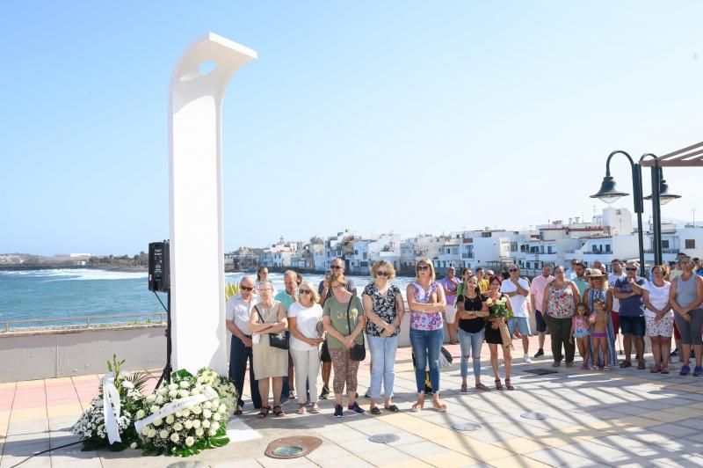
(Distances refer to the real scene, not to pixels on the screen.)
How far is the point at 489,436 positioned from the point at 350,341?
1.73 meters

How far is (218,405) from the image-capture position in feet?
17.8

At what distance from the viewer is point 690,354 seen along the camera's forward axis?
8766 millimetres

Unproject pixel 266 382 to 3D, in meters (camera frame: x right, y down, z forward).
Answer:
(-0.96, 1.68, 6.49)

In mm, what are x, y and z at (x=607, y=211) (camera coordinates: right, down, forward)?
(33381, -2920, 74625)

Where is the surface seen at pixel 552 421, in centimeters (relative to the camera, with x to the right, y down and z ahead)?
(203, 190, 580)

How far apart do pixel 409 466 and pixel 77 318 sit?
7960 mm

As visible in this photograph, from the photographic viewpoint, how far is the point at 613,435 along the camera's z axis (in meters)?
5.28

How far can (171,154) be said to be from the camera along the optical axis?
5801 mm

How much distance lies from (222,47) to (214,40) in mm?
150

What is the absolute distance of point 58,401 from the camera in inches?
298

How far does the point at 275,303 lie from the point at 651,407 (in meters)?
4.30

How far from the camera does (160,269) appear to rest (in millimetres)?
6195

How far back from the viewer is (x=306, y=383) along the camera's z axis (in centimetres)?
661

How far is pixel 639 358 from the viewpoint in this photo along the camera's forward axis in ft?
28.4

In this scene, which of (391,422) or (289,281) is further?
(289,281)

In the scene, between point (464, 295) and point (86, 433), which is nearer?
point (86, 433)

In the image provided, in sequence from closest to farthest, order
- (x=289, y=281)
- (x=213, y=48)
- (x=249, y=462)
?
(x=249, y=462) < (x=213, y=48) < (x=289, y=281)

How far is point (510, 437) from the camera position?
5.30 metres

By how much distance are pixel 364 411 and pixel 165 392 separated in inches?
87.5

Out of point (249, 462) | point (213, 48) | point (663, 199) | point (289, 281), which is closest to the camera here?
point (249, 462)

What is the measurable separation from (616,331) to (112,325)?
335 inches

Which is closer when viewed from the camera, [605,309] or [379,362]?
[379,362]
